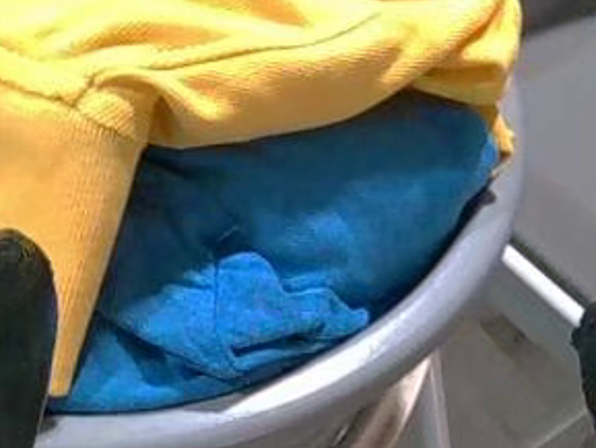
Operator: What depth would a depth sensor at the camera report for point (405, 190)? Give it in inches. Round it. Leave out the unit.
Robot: 10
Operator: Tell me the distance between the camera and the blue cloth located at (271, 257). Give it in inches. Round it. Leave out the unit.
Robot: 9
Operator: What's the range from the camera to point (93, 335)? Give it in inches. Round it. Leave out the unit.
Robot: 8
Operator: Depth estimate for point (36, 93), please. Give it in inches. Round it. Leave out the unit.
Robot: 8
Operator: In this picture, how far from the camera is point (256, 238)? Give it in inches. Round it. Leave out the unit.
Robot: 9
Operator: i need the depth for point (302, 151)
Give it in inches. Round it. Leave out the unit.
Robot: 9
